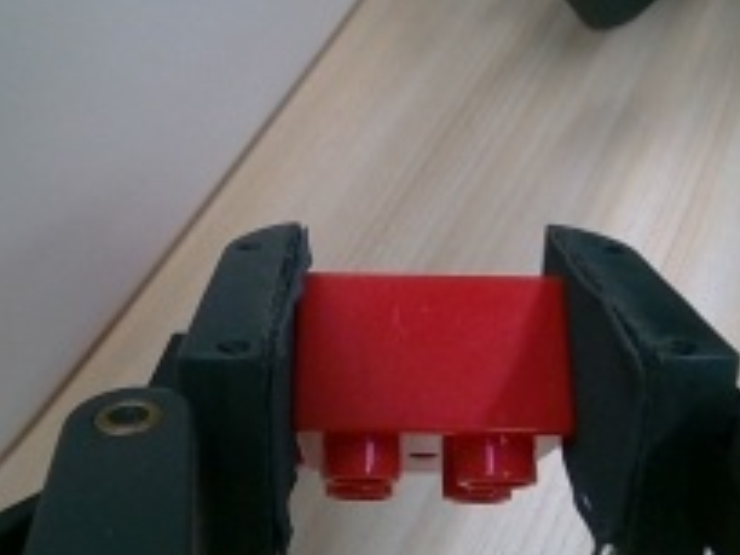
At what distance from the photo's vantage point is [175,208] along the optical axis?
7.04 inches

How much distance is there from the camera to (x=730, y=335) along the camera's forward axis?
0.205m

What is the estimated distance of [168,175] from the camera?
0.549ft

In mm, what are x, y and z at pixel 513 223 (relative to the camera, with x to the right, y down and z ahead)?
(39, -15, 214)

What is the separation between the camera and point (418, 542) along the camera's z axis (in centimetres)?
17.1

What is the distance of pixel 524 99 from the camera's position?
23.7cm

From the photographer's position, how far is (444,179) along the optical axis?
21.9cm

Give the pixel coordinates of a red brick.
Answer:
(426,360)

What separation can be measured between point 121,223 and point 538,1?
0.167 metres

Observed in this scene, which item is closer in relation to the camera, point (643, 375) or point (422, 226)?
point (643, 375)

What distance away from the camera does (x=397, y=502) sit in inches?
6.89

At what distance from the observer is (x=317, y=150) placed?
219 mm

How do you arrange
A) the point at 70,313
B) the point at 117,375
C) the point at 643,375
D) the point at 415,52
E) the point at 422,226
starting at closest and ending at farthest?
the point at 643,375 → the point at 70,313 → the point at 117,375 → the point at 422,226 → the point at 415,52

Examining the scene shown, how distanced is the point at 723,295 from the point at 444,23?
11.7 centimetres

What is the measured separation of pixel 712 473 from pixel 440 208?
145 millimetres

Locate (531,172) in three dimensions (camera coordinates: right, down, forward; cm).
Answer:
(4.6, -3.0, 22.3)

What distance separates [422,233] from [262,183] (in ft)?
0.148

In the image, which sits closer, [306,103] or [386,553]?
[386,553]
